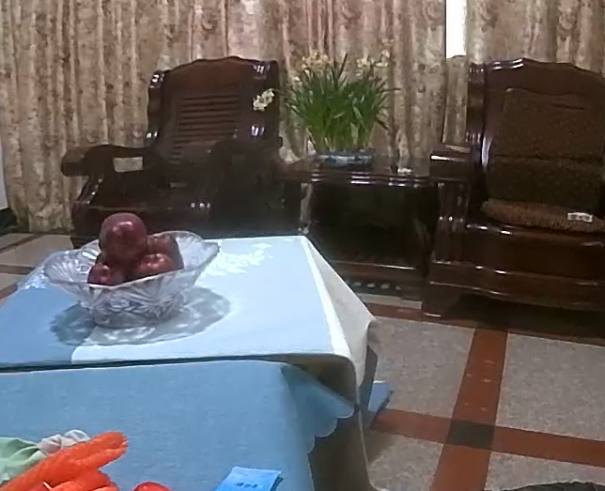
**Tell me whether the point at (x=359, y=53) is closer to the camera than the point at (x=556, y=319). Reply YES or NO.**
NO

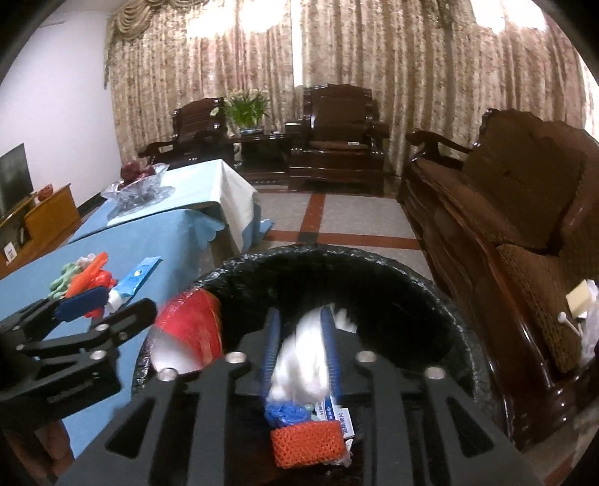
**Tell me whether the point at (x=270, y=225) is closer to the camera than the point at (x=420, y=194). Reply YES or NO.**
NO

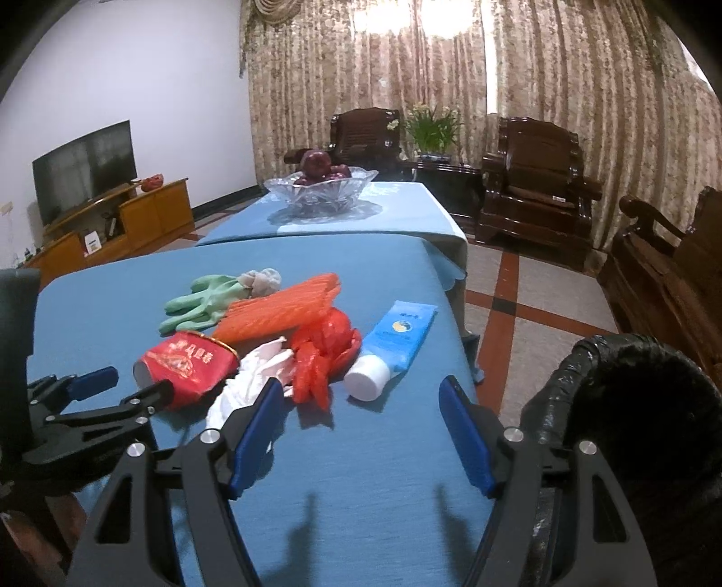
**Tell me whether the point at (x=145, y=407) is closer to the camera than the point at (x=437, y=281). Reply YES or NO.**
YES

